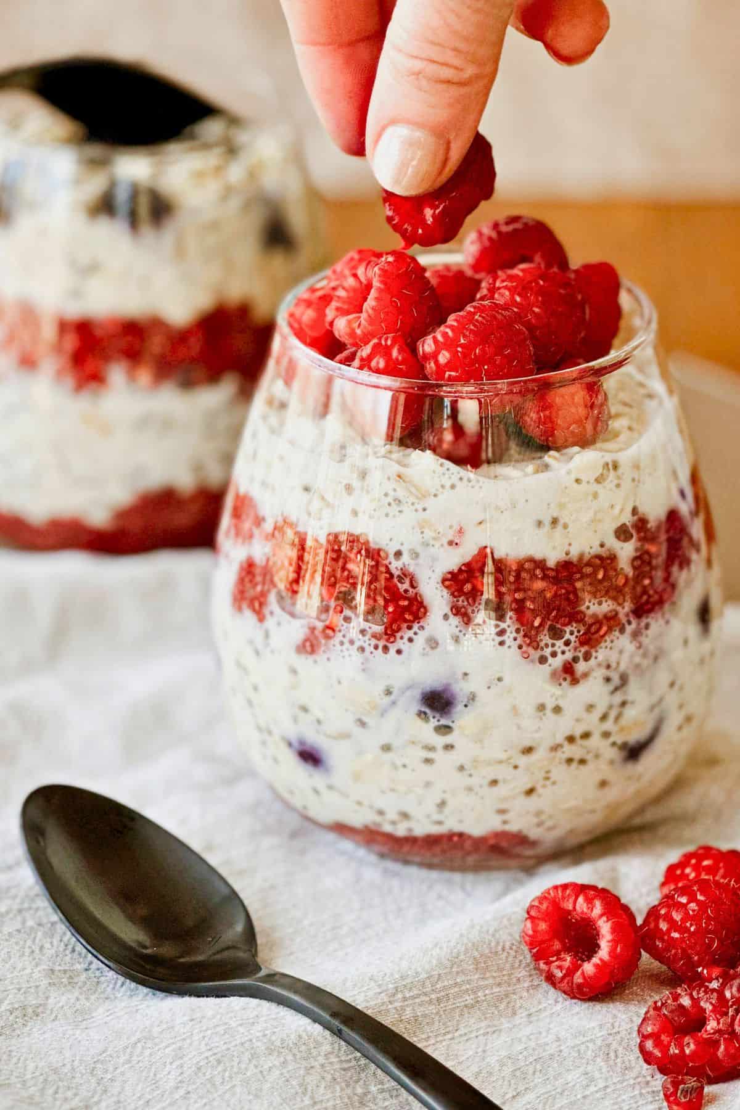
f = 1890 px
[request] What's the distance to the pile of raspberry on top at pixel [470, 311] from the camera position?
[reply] Approx. 11.2 in.
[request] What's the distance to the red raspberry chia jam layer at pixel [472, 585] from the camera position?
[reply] Approx. 11.5 in.
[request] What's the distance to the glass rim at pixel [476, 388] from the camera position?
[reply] Approx. 11.3 in.
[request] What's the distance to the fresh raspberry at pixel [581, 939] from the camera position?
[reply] Approx. 11.9 in.
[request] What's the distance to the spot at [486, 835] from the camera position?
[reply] Approx. 12.3 in.
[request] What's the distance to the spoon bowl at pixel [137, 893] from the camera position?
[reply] Approx. 12.2 in.
